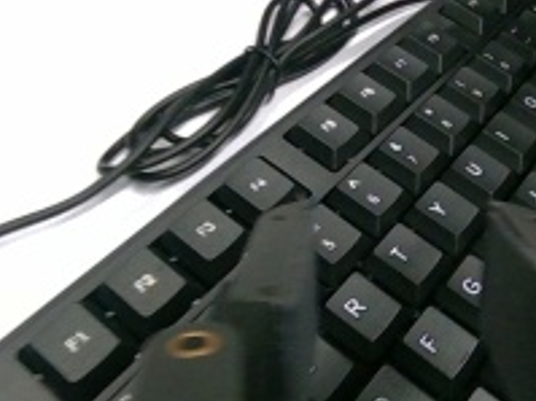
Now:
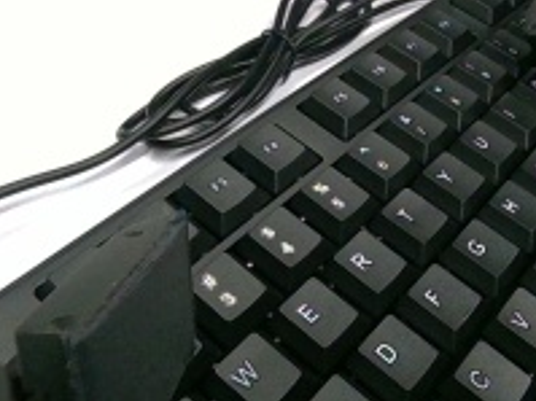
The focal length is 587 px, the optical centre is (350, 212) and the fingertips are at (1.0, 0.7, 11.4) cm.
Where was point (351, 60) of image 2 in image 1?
[337, 82]
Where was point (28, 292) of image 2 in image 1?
[15, 355]
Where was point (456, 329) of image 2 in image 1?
[453, 377]
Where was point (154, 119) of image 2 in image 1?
[137, 151]
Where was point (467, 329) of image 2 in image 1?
[464, 375]
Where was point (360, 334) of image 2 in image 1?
[355, 387]
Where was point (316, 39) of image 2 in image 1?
[302, 52]
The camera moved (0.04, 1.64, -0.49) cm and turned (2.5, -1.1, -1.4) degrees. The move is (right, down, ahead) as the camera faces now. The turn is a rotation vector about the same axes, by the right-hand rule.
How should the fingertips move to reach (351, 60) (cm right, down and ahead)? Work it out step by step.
In image 1: (337, 82)
Lens distortion: small
Corrected for the turn = (337, 82) rotated by (-2.5, 1.1, 1.4) degrees = (351, 109)
Disparity in y = 109 - 60 = 49 px
Pixels from centre = 109 - 212 = -103 px
Depth = (focal length * move down - pixels from centre * move ahead) / disparity = (587 * 1.64 - (-103) * (-0.49)) / 49 = (962.68 - 50.47) / 49 = 912.21 / 49 = 18.6 cm
Right of the camera = (x - centre x) * depth / focal length = (351 - 350) * 18.6 / 587 = 0.0 cm
Down from the camera = (y - centre y) * depth / focal length = (60 - 212) * 18.6 / 587 = -4.8 cm
From the fingertips = (right, down, depth) - fingertips = (0.0, -4.8, 18.6) - (1.0, 0.7, 11.4) = (-1.0, -5.5, 7.2) cm
If I closed now, would that point be between the fingertips? no
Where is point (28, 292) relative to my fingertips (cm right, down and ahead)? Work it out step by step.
In image 1: (15, 355)
Lens distortion: small
Corrected for the turn = (15, 355) rotated by (-2.5, 1.1, 1.4) degrees = (22, 373)
Disparity in y = 373 - 292 = 81 px
Pixels from centre = 373 - 212 = 161 px
Depth = (focal length * move down - pixels from centre * move ahead) / disparity = (587 * 1.64 - 161 * (-0.49)) / 81 = (962.68 - (-78.89)) / 81 = 1041.57 / 81 = 12.9 cm
Right of the camera = (x - centre x) * depth / focal length = (28 - 350) * 12.9 / 587 = -7.1 cm
Down from the camera = (y - centre y) * depth / focal length = (292 - 212) * 12.9 / 587 = 1.8 cm
From the fingertips = (right, down, depth) - fingertips = (-7.1, 1.8, 12.9) - (1.0, 0.7, 11.4) = (-8.1, 1.1, 1.5) cm
If I closed now, would that point be between the fingertips? no
